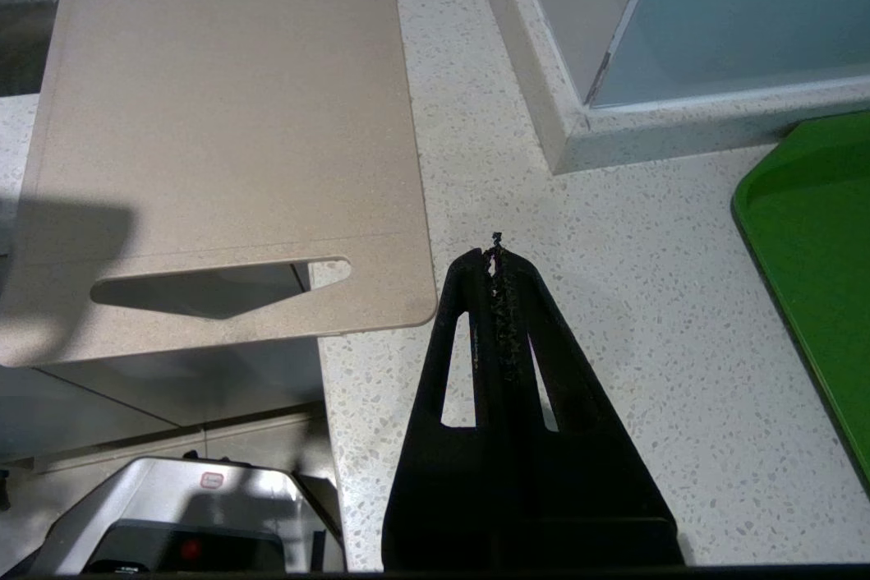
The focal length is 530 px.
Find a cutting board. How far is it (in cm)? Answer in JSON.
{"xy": [225, 147], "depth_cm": 33.8}
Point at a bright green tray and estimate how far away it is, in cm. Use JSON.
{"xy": [849, 200], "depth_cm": 35.4}
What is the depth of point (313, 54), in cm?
38.0
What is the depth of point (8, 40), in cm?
67.3
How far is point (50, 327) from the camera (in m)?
0.281
